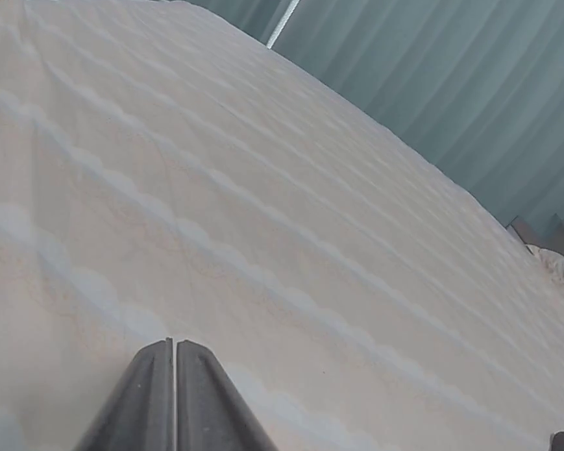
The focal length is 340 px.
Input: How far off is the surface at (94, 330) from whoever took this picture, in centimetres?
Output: 12.9
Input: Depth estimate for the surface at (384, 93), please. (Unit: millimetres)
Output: 1280
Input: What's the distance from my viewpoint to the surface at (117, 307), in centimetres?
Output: 14.3
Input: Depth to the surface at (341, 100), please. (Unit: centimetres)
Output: 93.4
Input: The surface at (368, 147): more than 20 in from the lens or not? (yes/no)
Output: yes
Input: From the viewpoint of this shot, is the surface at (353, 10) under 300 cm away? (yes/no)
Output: yes
